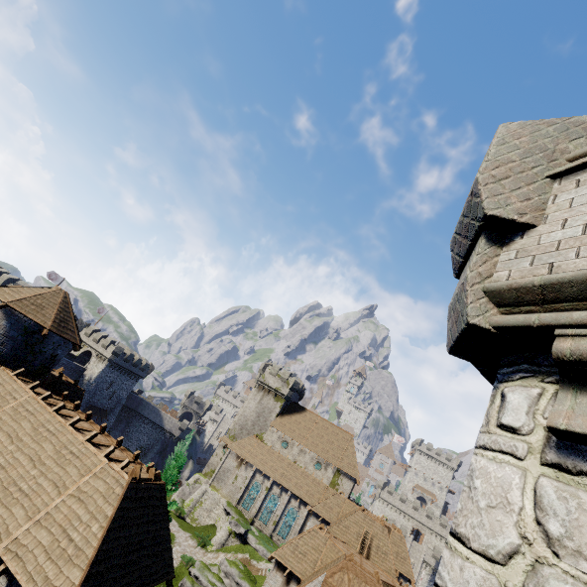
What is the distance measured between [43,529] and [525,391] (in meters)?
15.4

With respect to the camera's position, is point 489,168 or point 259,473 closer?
point 489,168

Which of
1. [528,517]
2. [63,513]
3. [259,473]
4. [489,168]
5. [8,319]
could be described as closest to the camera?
[528,517]

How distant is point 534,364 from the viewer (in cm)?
316

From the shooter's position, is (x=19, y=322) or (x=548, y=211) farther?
(x=19, y=322)

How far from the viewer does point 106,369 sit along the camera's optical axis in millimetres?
54114

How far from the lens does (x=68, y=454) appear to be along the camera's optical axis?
13.1 meters

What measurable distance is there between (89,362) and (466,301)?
6459cm

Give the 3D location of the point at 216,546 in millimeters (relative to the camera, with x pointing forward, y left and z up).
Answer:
(36637, 9186, -30046)

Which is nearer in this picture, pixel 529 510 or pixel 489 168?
pixel 529 510

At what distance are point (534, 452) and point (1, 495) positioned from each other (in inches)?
664

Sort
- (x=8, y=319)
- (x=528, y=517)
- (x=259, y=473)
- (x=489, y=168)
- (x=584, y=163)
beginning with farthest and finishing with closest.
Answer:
1. (x=259, y=473)
2. (x=8, y=319)
3. (x=489, y=168)
4. (x=584, y=163)
5. (x=528, y=517)

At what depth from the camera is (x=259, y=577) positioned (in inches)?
1234

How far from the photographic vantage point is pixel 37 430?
45.2 ft

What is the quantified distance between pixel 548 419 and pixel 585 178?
8.85 feet

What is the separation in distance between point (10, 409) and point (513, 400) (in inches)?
778

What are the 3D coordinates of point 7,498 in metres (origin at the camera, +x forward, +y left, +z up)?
(11.39, 10.73, -7.69)

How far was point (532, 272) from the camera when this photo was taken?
3.28 metres

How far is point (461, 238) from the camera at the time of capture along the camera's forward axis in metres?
4.64

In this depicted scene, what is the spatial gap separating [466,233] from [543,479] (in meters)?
2.99

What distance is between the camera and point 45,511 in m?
11.2

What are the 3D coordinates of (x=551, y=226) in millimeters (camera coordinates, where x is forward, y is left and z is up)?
(3483, -2741, 704)

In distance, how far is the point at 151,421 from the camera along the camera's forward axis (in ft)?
214
